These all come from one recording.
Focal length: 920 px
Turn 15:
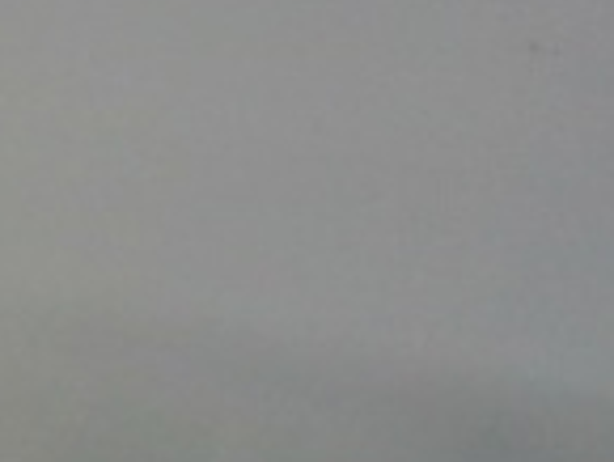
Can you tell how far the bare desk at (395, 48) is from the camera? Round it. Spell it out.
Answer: Twenty-four centimetres.
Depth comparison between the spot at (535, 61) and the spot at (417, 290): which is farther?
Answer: The spot at (535, 61).
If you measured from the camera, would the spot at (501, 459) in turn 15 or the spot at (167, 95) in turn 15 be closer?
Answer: The spot at (501, 459) in turn 15.
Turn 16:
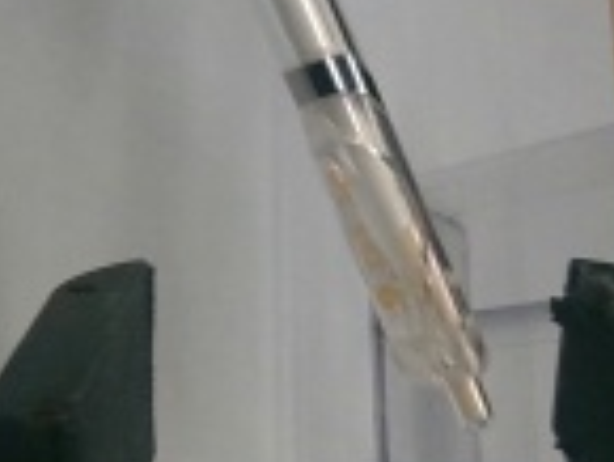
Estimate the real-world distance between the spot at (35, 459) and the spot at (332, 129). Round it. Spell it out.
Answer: Seven centimetres.
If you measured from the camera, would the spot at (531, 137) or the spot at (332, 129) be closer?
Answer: The spot at (332, 129).
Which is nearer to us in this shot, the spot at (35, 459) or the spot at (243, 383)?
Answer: The spot at (35, 459).
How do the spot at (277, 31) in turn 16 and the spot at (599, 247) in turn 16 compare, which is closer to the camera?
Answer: The spot at (277, 31) in turn 16.
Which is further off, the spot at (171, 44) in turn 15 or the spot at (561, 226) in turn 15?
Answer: The spot at (171, 44) in turn 15.
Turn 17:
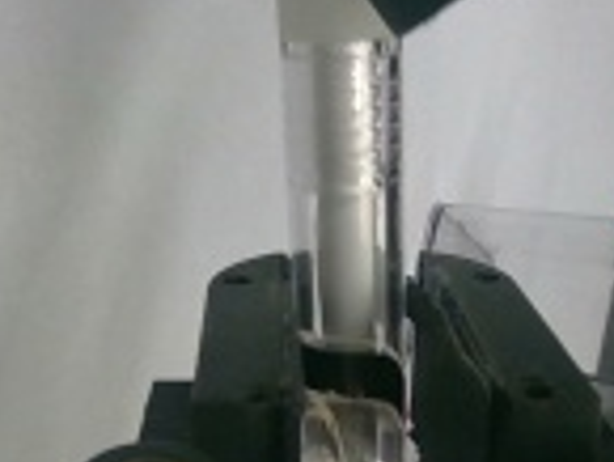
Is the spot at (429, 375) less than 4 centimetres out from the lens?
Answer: No.
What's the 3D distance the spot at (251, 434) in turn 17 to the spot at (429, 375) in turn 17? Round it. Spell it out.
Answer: Two centimetres.
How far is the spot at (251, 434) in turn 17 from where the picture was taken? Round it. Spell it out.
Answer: Seven centimetres.
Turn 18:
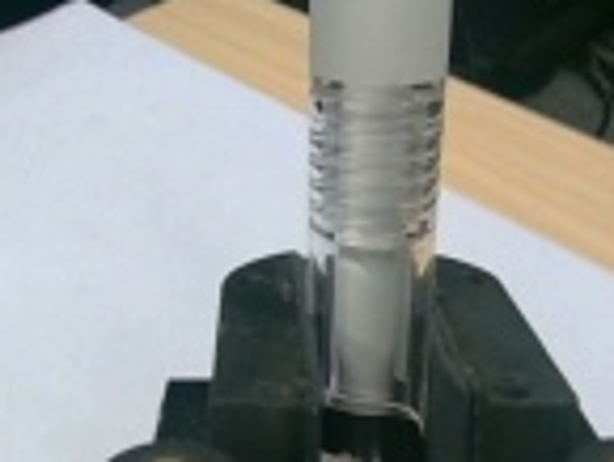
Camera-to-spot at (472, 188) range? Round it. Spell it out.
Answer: Thirty-nine centimetres.
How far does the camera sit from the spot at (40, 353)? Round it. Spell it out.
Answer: Twenty-nine centimetres.
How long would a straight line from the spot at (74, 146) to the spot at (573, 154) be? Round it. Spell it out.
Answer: Twenty-one centimetres.
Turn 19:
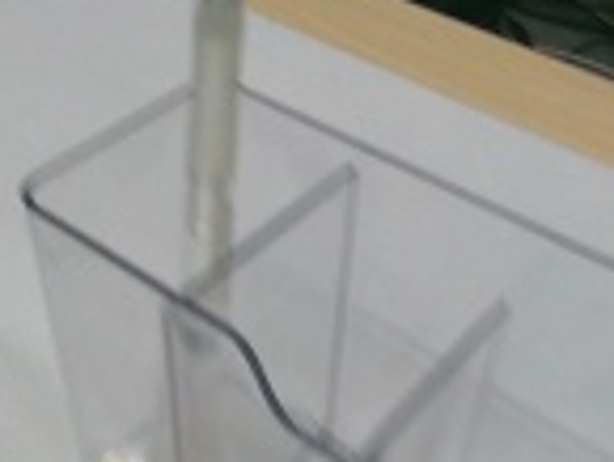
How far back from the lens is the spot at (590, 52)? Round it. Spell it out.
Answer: One hundred seventy-four centimetres.
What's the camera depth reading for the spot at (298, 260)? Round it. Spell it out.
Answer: Twenty-one centimetres.
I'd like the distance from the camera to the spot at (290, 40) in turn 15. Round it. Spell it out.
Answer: Twenty-four centimetres.
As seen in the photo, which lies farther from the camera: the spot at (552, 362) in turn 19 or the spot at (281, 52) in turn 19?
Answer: The spot at (281, 52) in turn 19.
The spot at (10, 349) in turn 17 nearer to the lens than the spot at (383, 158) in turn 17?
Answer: No.
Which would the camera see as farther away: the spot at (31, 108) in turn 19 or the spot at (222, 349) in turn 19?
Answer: The spot at (31, 108) in turn 19.
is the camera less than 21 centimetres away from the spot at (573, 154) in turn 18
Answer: No.
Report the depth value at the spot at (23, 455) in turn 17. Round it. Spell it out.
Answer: Fourteen centimetres.
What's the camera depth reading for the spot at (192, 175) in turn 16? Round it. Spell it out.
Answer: Twenty-one centimetres.
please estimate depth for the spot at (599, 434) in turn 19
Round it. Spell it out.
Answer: Nineteen centimetres.
